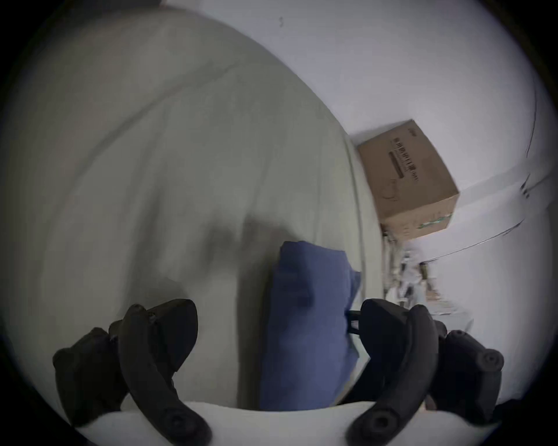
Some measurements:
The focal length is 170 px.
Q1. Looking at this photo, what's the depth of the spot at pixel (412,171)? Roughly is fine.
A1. Around 69 centimeters.

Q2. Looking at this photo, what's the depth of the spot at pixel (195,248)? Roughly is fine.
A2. Around 11 centimeters.

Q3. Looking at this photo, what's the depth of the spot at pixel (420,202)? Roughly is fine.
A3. Around 63 centimeters.

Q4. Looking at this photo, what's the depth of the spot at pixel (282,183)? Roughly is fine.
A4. Around 21 centimeters.

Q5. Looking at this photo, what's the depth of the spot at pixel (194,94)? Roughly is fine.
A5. Around 14 centimeters.

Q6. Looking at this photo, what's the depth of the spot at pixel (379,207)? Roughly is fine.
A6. Around 79 centimeters.

